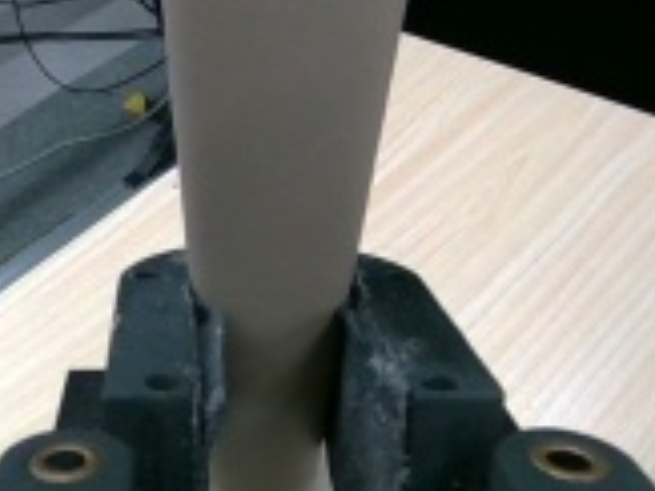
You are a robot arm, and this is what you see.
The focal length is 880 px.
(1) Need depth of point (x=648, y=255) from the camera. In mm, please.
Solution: 520 mm
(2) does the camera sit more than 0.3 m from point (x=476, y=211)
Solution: yes
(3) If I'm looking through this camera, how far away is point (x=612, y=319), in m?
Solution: 0.487 m
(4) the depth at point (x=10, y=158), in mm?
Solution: 1685 mm
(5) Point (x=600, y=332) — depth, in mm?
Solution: 481 mm
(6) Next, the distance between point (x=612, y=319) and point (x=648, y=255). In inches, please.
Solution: 2.2 in
